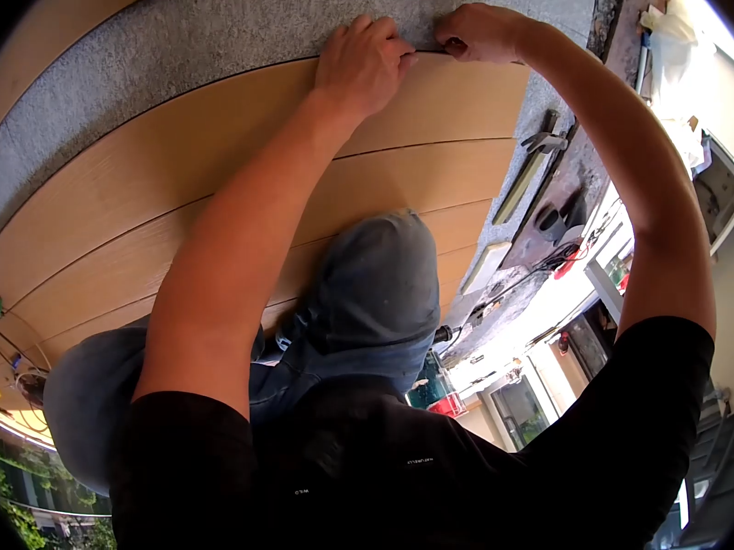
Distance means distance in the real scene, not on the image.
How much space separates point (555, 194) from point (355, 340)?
80.6 cm

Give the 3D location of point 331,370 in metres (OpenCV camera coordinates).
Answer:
(-0.052, 0.136, 0.390)

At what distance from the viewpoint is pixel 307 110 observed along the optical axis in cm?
22.5

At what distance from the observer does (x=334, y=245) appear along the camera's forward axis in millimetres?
463

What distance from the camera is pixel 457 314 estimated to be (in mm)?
1135

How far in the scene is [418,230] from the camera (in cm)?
41.0

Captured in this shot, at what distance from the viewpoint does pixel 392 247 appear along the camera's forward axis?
0.404 m

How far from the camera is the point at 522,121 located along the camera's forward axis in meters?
0.443

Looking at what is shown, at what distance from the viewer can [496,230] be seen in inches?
28.53

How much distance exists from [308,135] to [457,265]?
24.95 inches

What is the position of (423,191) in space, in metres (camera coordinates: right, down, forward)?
(0.099, -0.146, 0.474)

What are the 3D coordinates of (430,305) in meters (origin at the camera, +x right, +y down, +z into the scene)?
(0.102, 0.049, 0.447)

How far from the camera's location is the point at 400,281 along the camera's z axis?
1.352 feet

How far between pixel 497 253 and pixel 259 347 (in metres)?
0.691

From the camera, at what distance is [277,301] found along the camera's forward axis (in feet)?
1.906
